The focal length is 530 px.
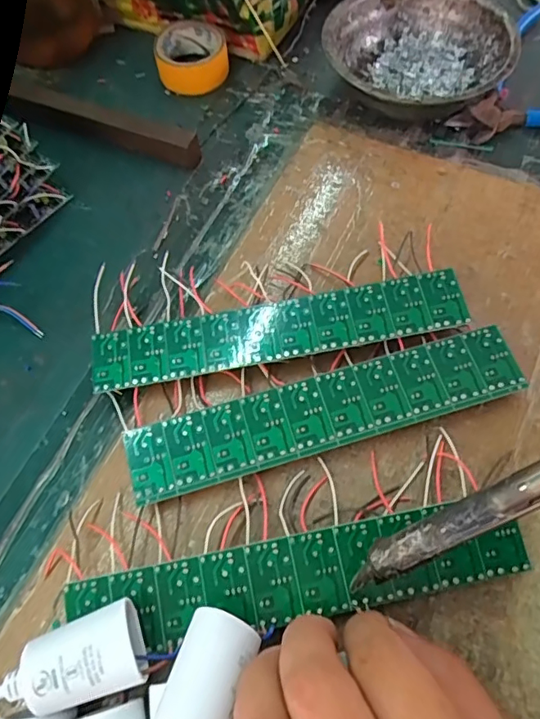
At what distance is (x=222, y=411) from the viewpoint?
0.27 meters

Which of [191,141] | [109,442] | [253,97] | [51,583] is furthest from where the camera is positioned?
[253,97]

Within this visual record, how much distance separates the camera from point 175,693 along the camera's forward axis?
0.614 feet

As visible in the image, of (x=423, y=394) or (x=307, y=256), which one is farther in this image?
(x=307, y=256)

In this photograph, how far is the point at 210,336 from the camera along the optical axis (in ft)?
0.95

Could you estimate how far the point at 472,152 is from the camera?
0.36 m

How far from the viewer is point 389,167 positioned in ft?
1.18

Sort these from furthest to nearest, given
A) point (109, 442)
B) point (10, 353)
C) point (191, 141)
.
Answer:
point (191, 141), point (10, 353), point (109, 442)

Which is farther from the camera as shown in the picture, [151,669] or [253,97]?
[253,97]

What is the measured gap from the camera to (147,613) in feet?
0.77

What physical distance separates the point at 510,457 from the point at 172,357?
183mm

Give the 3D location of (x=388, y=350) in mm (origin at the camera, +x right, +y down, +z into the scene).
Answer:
(64, -5, 287)

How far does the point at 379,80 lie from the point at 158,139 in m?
0.17

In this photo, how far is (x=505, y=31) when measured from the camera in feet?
1.17

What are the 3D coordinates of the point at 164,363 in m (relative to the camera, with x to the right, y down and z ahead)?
(-0.057, 0.002, 0.286)

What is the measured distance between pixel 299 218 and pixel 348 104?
0.369ft

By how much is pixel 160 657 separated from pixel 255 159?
0.30 meters

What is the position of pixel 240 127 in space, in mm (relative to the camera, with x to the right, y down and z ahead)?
(-21, -169, 386)

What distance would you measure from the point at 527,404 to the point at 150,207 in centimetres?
26.0

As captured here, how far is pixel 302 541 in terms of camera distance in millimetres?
239

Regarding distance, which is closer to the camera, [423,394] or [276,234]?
[423,394]

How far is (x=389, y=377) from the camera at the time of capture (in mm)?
276

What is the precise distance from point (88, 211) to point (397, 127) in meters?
0.22
